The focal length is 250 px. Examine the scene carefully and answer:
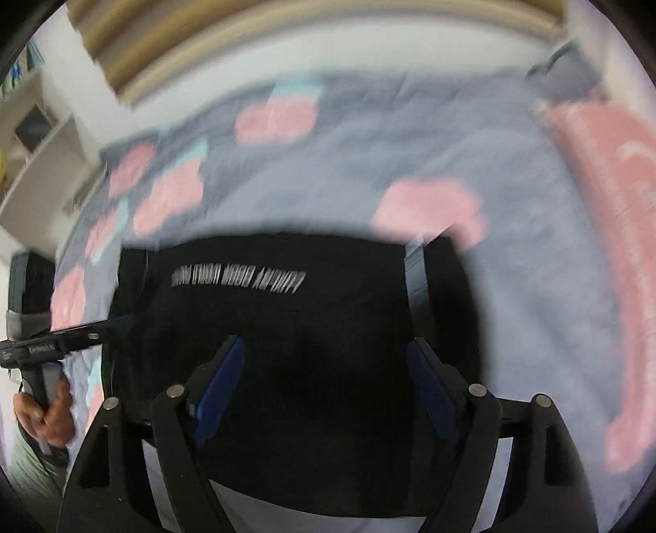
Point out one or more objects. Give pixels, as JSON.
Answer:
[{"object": "slatted headboard wall", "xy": [286, 37]}]

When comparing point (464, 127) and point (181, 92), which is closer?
point (464, 127)

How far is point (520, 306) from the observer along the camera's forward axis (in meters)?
0.245

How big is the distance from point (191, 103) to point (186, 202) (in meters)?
0.460

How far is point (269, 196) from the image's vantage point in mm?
419

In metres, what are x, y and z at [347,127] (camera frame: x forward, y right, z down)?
(0.451, 0.042, -0.296)

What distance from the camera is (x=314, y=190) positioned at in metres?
0.401

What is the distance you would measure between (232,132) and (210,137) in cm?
8.0

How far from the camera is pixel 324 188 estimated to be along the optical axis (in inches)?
15.68

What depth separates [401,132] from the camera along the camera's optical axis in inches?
16.18

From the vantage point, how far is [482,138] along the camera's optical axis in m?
0.359

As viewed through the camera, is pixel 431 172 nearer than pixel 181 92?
Yes

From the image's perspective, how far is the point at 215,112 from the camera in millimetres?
601

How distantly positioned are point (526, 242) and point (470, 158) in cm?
17.8

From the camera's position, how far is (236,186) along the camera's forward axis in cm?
45.6

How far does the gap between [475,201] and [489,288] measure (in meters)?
0.140

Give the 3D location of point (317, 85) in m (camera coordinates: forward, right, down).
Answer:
(0.530, -0.024, -0.493)

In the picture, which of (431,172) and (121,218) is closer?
(431,172)
